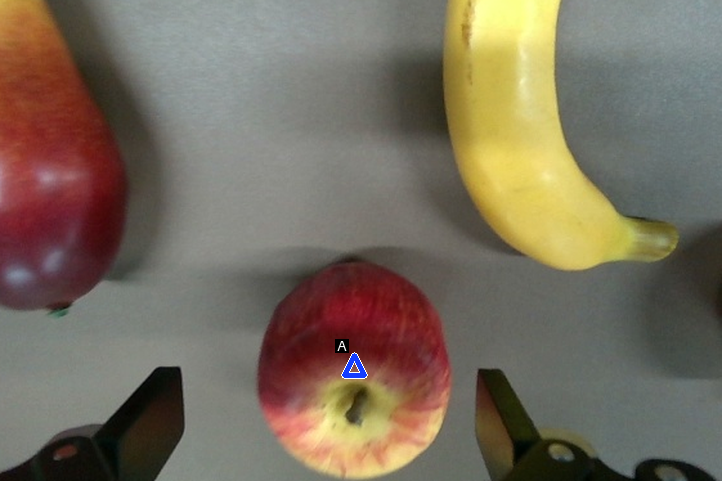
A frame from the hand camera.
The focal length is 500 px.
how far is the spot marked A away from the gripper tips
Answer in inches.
0.6 inches.

